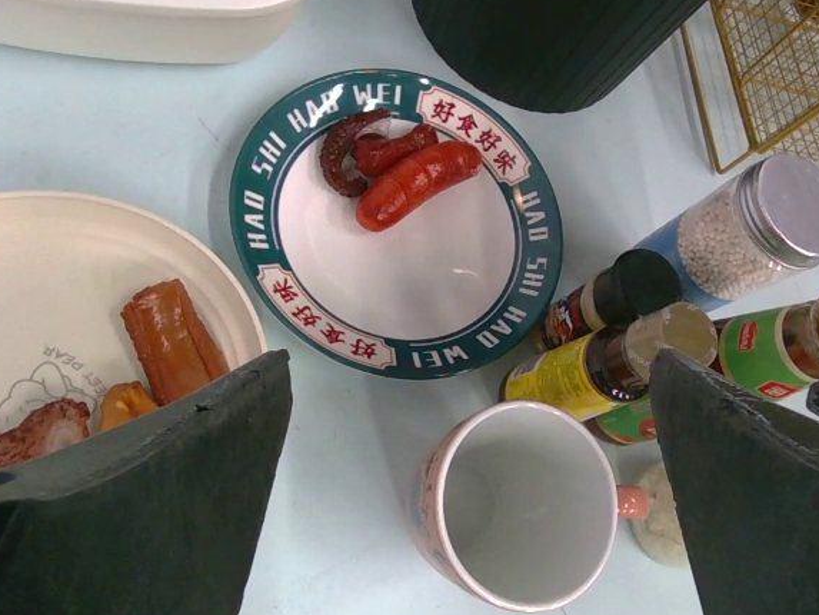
Operator: Moving your eyes downward from the top of the picture, which do you hit first: the silver-lidded jar or the mug?
Robot: the silver-lidded jar
Operator: Which way, right or left, is the wrong direction to pan the camera to centre the cream plate near <6, 273>?
Robot: right
Operator: In a horizontally flipped copy of this photo, is the mug to the right or left of the silver-lidded jar?
Robot: right
Operator: Which horizontal direction in the camera image points from the silver-lidded jar toward the mug: left or right?
Robot: left
